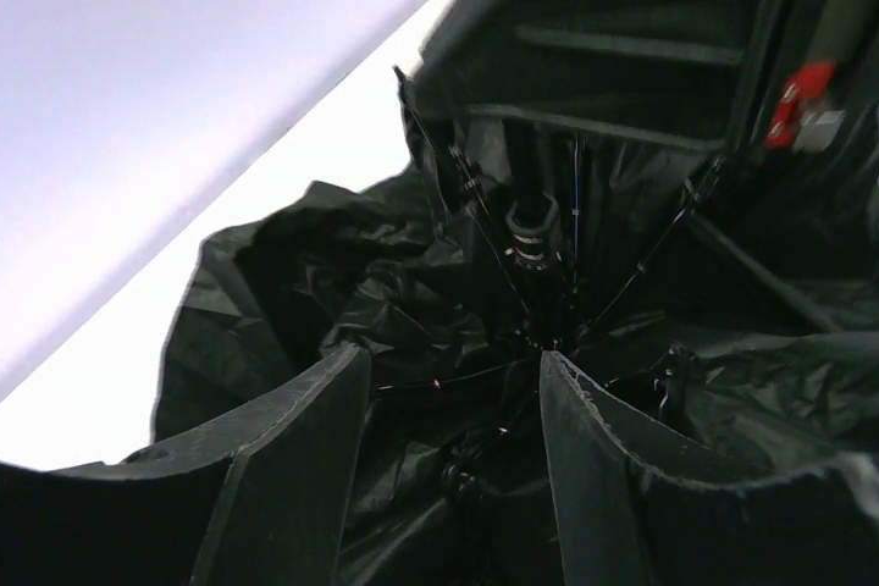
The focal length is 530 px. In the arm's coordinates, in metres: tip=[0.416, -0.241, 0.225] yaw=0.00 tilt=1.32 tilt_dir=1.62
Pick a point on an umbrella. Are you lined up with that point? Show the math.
Umbrella: pixel (321, 281)
Going straight down, the gripper lands at: (515, 437)
Offset right in the image ≈ -0.098 m
Offset up in the image ≈ 0.079 m
Image right, in the arm's axes = (cos(yaw), sin(yaw)) = (cos(0.00), sin(0.00)) = (1.000, 0.000)
Image up, in the arm's axes = (-sin(yaw), cos(yaw)) = (0.000, 1.000)
Move = offset right · image right + offset up · image up = -0.098 · (1.000, 0.000) + 0.079 · (0.000, 1.000) = (-0.098, 0.079) m
New position = tip + move = (0.416, -0.241) + (-0.098, 0.079) = (0.318, -0.162) m
Length of the move = √((-0.098)² + 0.079²) = 0.126 m
Lined up (within 0.02 m)? 0.126 ≥ 0.02, so no
